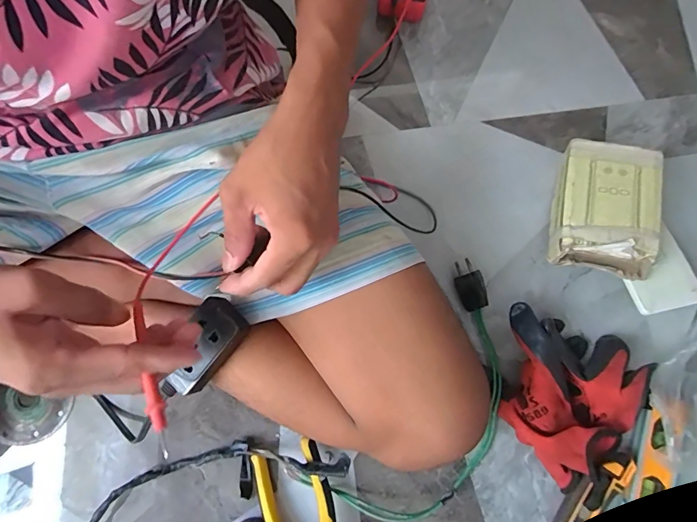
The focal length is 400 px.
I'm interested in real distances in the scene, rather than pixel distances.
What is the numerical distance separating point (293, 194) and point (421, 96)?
0.33 metres

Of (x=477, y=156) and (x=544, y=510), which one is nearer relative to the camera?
(x=544, y=510)

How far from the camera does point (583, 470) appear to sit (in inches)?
14.94

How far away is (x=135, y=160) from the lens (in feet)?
1.05

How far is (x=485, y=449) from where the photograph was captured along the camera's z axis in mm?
419

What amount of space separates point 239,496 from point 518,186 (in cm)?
45.9

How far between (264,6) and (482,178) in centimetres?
30.4

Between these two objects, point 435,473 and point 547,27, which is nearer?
point 435,473

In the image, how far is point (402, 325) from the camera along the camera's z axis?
1.026 ft

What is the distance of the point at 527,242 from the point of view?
46.9 centimetres

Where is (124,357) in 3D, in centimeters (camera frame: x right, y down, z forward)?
(-13.1, 5.6, 23.5)

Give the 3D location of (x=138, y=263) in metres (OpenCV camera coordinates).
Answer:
(-0.192, 0.002, 0.370)

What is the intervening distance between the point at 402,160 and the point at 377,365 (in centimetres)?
27.6

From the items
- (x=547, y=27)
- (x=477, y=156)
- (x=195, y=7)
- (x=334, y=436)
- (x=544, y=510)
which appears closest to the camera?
(x=195, y=7)

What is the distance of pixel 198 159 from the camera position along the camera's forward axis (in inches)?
12.86

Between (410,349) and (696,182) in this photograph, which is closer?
(410,349)

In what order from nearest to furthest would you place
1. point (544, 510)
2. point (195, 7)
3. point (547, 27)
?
point (195, 7) < point (544, 510) < point (547, 27)

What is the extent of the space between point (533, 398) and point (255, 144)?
344 mm

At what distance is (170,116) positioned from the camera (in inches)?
12.48

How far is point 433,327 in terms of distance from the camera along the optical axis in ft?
1.05

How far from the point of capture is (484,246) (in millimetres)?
461

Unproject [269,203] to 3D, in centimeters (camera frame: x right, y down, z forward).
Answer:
(-4.9, -3.5, 24.8)

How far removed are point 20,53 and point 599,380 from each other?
519 mm
